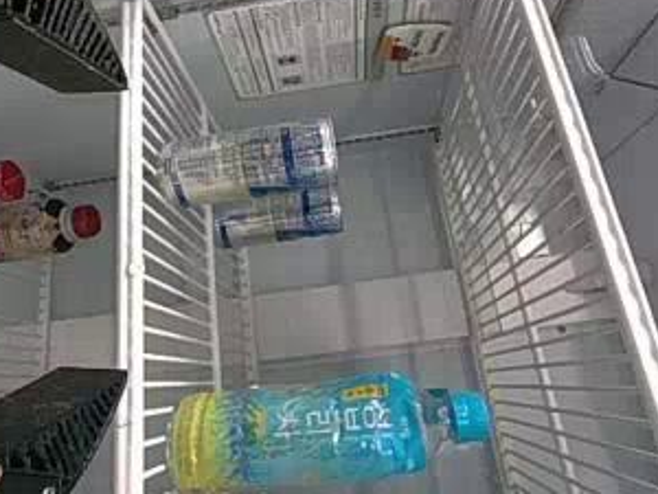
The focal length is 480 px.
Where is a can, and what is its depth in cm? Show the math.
Pixel: (240, 165)
Opposite edges: (160, 179), (335, 149)
Apparent span = sqrt((335 - 160)^2 + (179 - 149)^2) = 178 px
Physical span: about 13.2 cm
Distance from the camera = focal length * physical span / apparent span = 480 * 13.2 / 178 = 35.6 cm
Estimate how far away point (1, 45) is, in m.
0.13
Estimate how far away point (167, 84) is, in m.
0.42
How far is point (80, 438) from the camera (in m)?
0.14
